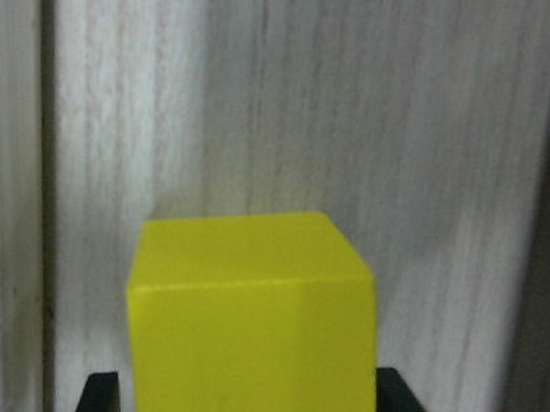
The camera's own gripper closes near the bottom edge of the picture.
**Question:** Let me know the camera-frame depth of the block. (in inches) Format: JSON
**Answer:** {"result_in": 4.9}

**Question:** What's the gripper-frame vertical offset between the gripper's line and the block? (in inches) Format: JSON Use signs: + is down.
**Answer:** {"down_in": -1.0}

